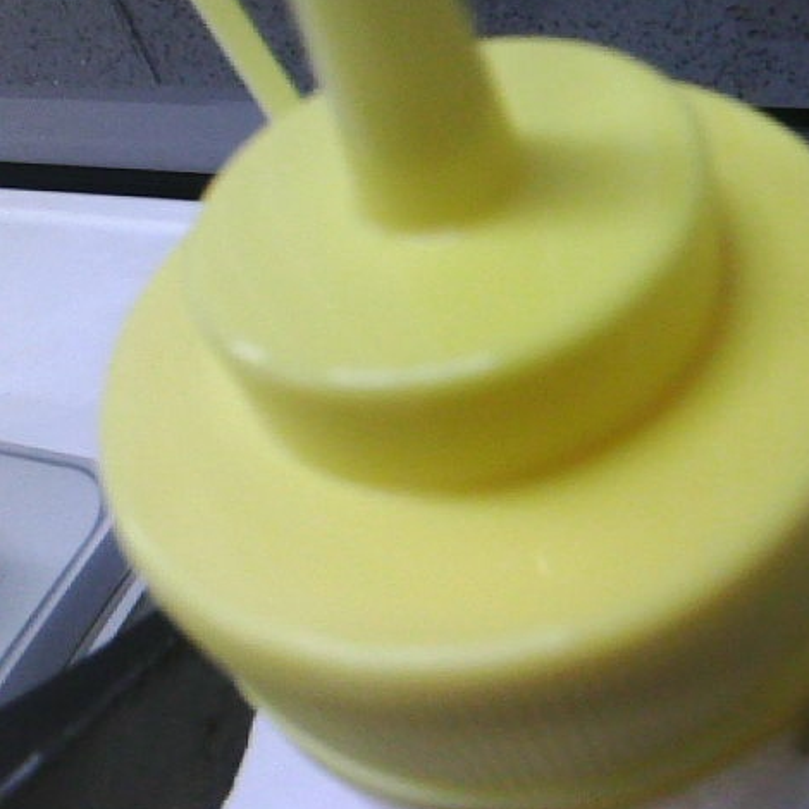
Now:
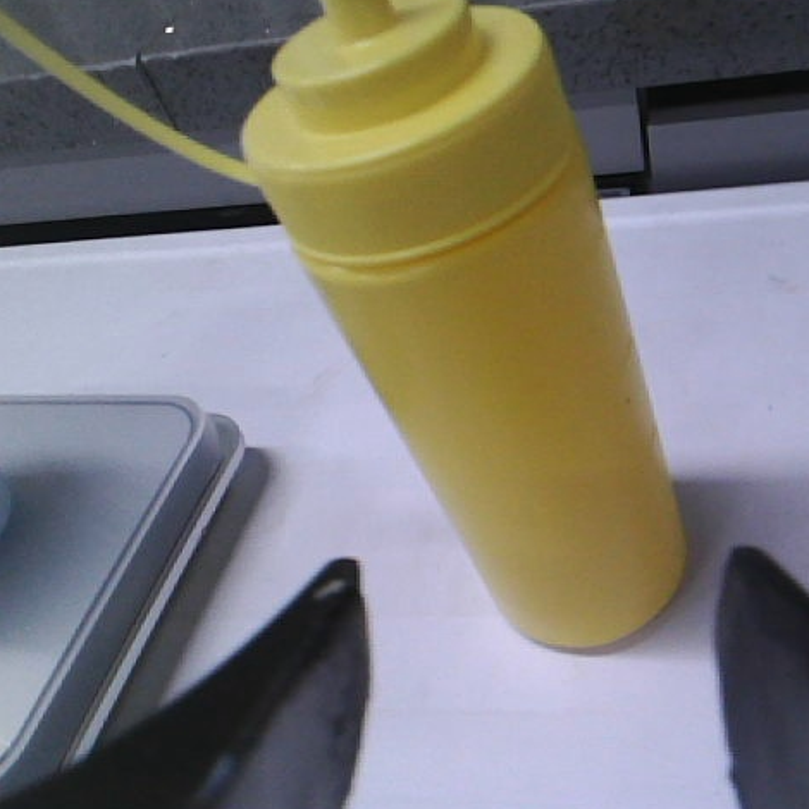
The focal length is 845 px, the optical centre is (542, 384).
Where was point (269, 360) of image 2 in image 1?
hidden
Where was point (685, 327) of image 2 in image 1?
hidden
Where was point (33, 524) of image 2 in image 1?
out of view
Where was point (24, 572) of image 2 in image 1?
out of view
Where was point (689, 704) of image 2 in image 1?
out of view
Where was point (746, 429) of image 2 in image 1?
out of view
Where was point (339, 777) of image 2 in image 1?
on the gripper
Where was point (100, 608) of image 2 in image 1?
out of view
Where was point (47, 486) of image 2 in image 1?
out of view
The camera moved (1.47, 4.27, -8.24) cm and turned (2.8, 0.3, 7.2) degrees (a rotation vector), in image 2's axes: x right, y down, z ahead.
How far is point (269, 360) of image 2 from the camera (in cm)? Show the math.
In image 1: hidden, so can't triangulate
Depth ≈ 37.8 cm
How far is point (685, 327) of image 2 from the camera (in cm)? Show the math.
In image 1: hidden, so can't triangulate
Depth ≈ 34.0 cm
